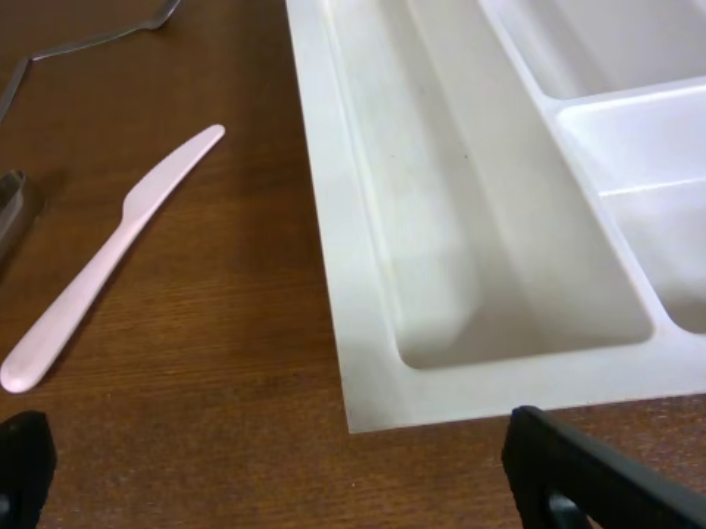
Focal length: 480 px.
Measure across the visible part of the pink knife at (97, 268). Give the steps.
True span ≈ 16.4 cm
Edges: (7, 390), (197, 135)
Span in the image = √((197 − 7)² + (390 − 135)²) = 318 px
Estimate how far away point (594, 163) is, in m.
0.203
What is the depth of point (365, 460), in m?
0.177
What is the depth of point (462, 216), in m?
0.222
